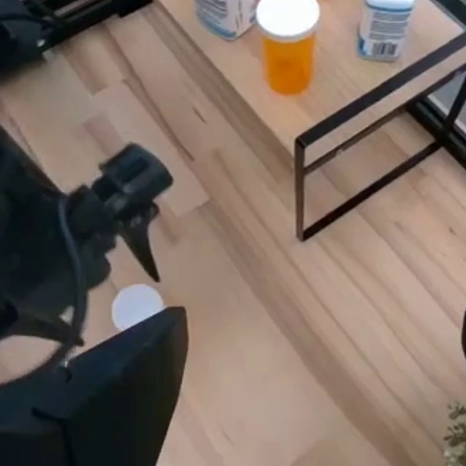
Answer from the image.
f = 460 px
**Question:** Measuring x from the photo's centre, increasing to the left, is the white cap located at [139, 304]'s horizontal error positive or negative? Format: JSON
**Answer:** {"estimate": "positive"}

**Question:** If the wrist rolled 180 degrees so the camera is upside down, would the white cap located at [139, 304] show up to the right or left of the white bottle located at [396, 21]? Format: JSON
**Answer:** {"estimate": "right"}

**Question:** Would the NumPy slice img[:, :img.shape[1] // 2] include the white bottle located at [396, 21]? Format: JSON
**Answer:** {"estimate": "no"}

